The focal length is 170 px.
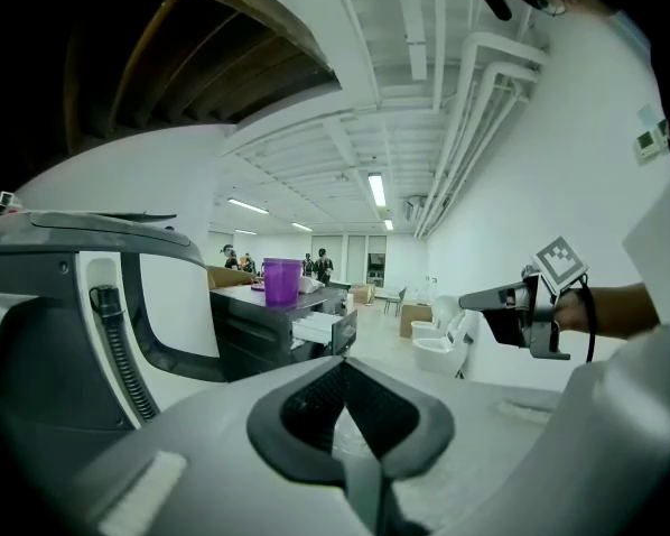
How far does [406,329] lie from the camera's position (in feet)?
9.48

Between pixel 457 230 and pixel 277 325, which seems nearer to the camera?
pixel 277 325

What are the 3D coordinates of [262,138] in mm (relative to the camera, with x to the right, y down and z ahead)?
(-815, -1447, 1556)

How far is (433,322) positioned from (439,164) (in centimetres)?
245.4

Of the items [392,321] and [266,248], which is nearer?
[392,321]

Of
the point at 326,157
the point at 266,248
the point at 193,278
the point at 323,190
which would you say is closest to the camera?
the point at 193,278

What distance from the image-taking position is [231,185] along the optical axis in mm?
3180

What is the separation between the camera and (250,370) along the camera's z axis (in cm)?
57.6

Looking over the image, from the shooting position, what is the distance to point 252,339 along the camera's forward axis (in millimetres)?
560

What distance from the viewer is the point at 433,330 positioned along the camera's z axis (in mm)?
2323

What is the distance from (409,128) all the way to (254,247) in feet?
16.41

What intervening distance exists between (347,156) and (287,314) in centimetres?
217.9

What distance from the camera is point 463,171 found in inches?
65.04

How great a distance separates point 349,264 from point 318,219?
1629 millimetres

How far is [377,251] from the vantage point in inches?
192.64

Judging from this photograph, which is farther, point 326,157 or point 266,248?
point 266,248

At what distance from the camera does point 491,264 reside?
4.327 ft

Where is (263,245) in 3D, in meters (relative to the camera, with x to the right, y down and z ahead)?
(-2.239, -0.728, 5.105)

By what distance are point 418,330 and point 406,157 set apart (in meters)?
2.65

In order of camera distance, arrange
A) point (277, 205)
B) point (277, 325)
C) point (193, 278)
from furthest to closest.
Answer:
point (277, 205)
point (277, 325)
point (193, 278)

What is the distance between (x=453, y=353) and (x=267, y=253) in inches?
203.61

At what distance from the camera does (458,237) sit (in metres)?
2.31

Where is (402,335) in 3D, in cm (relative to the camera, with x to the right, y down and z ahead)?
(127.1, 127.9, 290.7)
